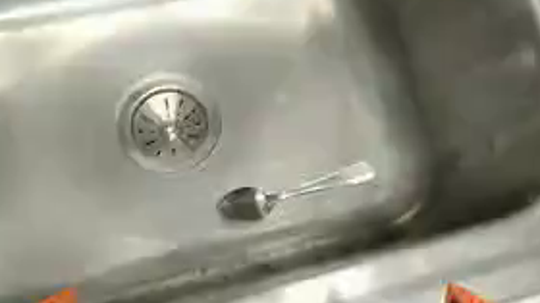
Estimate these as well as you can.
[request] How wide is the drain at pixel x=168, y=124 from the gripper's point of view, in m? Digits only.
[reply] 0.102
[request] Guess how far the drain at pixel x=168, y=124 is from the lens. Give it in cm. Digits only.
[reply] 49.5
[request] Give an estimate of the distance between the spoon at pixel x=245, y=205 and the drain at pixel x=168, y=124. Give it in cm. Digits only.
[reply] 12.1
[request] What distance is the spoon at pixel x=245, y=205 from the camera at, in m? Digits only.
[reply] 0.479
